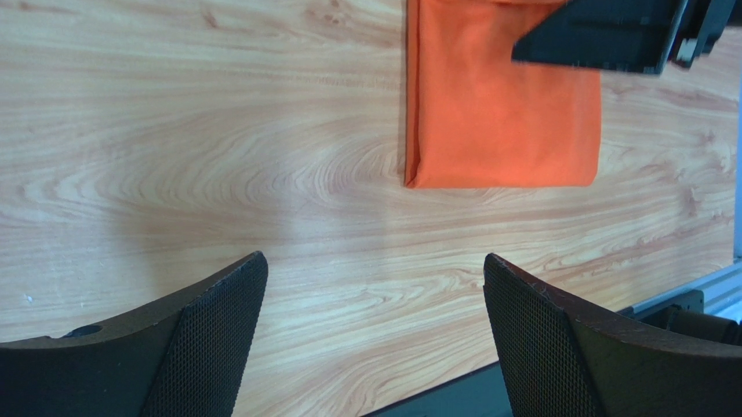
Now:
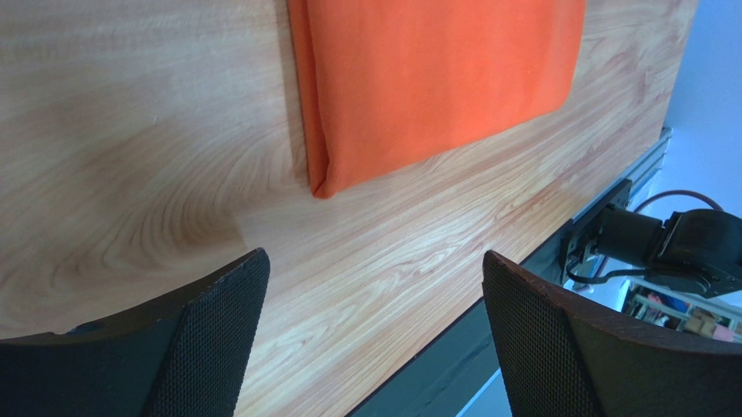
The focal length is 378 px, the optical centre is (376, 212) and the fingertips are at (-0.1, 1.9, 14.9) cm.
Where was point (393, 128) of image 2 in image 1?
[460, 153]
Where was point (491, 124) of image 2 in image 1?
[531, 175]
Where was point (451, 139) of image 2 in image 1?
[499, 178]
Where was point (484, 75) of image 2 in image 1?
[523, 139]
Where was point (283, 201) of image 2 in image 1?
[388, 185]
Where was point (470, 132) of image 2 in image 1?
[514, 178]
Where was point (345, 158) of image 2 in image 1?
[429, 160]
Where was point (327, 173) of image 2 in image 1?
[417, 169]
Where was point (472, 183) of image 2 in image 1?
[520, 227]
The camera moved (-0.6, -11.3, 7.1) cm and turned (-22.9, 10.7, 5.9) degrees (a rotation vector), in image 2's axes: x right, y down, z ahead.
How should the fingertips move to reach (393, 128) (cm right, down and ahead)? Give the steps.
In image 1: (460, 153)
Lens distortion: small
Corrected for the turn = (460, 153) rotated by (22.9, -10.7, -5.9) degrees = (379, -25)
Shift in y = -25 - 128 = -153 px
Pixels from centre = -25 - 212 = -237 px
Depth = (focal length * move down - pixels from centre * move ahead) / shift = (378 * (-11.3) - (-237) * 7.1) / (-153) = (-4271.4 - (-1682.7)) / (-153) = -2588.7 / (-153) = 16.9 cm
Right of the camera = (x - centre x) * depth / focal length = (393 - 376) * 16.9 / 378 = 0.8 cm
Down from the camera = (y - centre y) * depth / focal length = (128 - 212) * 16.9 / 378 = -3.8 cm
Offset = (right, down, depth) - fingertips = (0.8, -3.8, 16.9) - (-0.1, 1.9, 14.9) = (0.9, -5.7, 2.0) cm
Between the fingers? no
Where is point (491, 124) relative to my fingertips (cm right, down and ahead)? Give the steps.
In image 1: (531, 175)
Lens distortion: small
Corrected for the turn = (531, 175) rotated by (22.9, -10.7, -5.9) degrees = (455, 0)
Shift in y = 0 - 124 = -124 px
Pixels from centre = 0 - 212 = -212 px
Depth = (focal length * move down - pixels from centre * move ahead) / shift = (378 * (-11.3) - (-212) * 7.1) / (-124) = (-4271.4 - (-1505.2)) / (-124) = -2766.2 / (-124) = 22.3 cm
Right of the camera = (x - centre x) * depth / focal length = (491 - 376) * 22.3 / 378 = 6.8 cm
Down from the camera = (y - centre y) * depth / focal length = (124 - 212) * 22.3 / 378 = -5.2 cm
Offset = (right, down, depth) - fingertips = (6.8, -5.2, 22.3) - (-0.1, 1.9, 14.9) = (6.9, -7.1, 7.4) cm
Between the fingers? no
